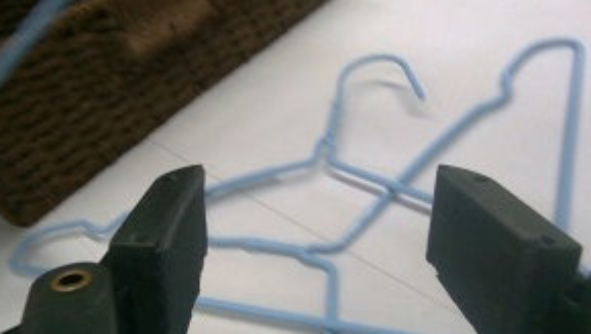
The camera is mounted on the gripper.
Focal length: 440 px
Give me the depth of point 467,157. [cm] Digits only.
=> 25.1
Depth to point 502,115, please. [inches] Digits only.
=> 10.5
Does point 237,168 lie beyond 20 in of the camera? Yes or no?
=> No
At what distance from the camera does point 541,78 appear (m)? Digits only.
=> 0.282
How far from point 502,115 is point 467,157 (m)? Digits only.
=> 0.041
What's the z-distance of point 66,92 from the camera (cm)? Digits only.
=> 30.9
